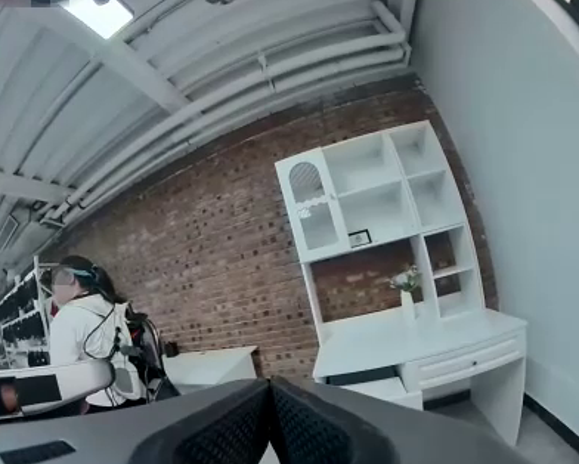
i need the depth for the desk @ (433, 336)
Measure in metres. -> approximately 0.89 meters
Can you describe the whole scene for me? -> A white desk with a hutch of shelves stands against a brick wall, with a vase of flowers on it. On the left, a person in a white top with equipment on their back is near some racks. The ceiling is light coloured with exposed pipes, and dark gripper parts show along the bottom edge.
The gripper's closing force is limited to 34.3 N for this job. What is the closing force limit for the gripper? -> The closing force limit is 34.3 N.
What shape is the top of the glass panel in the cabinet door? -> Rounded, like an arch
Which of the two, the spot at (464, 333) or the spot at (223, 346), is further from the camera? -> the spot at (223, 346)
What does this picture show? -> It shows a tilted wide-angle view of a room with white furniture against a brick wall and a person wearing gear on the left.
